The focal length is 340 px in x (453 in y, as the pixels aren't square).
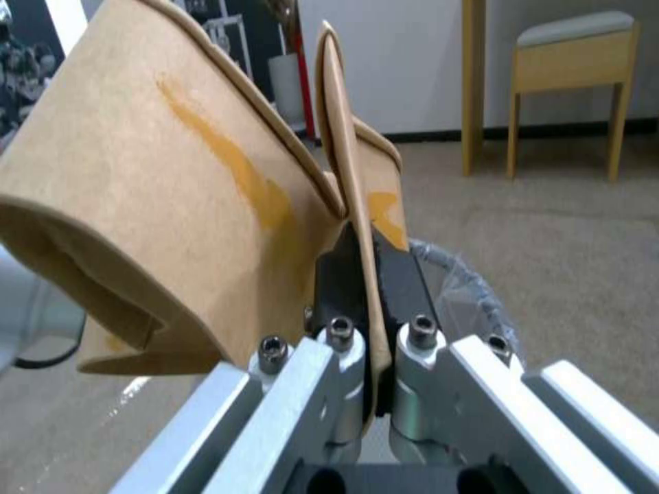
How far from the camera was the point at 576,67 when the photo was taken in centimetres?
114.5

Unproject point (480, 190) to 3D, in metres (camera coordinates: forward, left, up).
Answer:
(1.353, -0.602, 0.170)

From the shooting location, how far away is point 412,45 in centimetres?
185.3

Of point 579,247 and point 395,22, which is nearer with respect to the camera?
point 579,247

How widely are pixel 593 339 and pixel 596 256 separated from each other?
284mm

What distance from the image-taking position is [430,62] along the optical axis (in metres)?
1.83

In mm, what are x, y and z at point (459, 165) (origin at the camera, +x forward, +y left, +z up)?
(1605, -614, 293)

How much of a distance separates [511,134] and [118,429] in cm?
147.4

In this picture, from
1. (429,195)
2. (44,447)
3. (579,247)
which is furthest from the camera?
(429,195)

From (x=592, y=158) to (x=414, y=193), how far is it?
2.350ft

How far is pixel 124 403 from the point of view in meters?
0.83

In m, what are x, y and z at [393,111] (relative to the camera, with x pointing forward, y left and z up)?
(2.028, -0.376, 0.614)

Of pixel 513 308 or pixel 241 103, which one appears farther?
pixel 513 308

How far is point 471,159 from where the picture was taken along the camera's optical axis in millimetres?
1500

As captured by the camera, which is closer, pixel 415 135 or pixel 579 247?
pixel 579 247

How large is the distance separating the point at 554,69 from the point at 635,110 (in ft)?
2.00

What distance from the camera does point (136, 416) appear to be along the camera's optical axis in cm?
78.5

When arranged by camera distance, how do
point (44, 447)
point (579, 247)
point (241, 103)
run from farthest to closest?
point (579, 247), point (44, 447), point (241, 103)

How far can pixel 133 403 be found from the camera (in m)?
0.82

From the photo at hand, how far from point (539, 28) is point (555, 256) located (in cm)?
71.2

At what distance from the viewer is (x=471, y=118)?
148.2 centimetres

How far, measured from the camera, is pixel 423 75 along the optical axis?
187.4 cm

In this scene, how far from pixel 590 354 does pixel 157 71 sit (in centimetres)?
84.0
